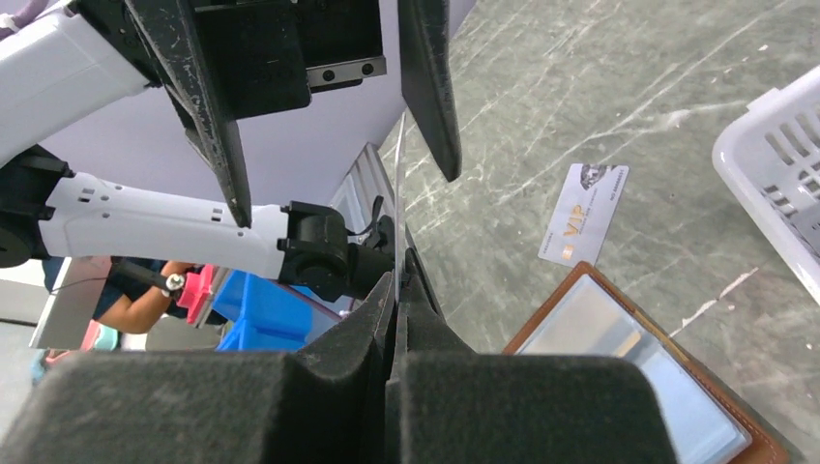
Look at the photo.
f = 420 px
Question: Would shoving the thin grey-white credit card @ (593, 184) rightward bring it closer to the middle of the picture?
Answer: no

Question: Is the pixel column number of the white slotted basket @ (767, 145) higher than that of the image's centre column?
Answer: yes

